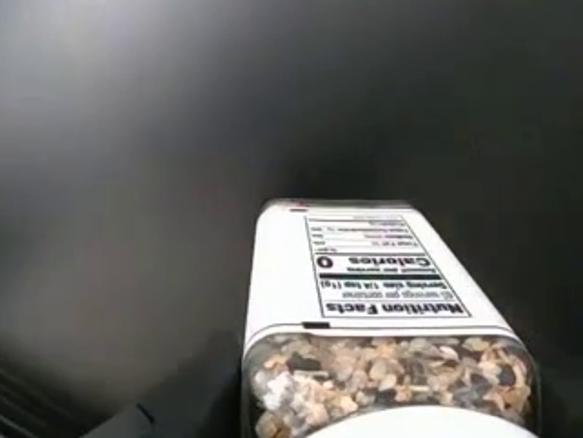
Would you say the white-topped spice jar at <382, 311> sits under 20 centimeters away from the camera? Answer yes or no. Yes
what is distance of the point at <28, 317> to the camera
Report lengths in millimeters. Depth: 227 millimeters.
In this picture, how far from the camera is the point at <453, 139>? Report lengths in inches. 8.5 inches, roughly.
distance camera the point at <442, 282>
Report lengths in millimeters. Somewhere near 103 millimeters.
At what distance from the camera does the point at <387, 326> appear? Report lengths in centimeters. 8.7 centimeters or so.
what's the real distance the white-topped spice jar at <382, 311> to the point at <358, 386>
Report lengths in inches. About 0.7 inches, straight-line.
